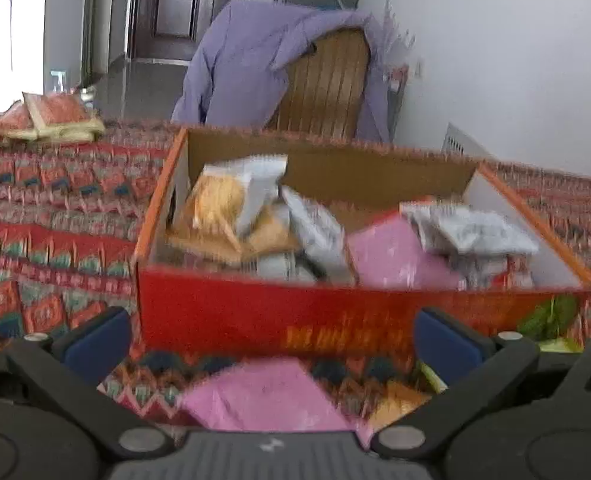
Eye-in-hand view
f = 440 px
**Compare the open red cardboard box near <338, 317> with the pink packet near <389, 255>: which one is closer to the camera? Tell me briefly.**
It's the open red cardboard box.

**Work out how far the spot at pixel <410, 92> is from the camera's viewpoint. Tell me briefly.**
Looks like 194.3 cm.

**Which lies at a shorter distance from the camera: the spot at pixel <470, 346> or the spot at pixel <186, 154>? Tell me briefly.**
The closer one is the spot at pixel <470, 346>.

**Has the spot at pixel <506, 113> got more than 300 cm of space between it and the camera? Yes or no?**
No.

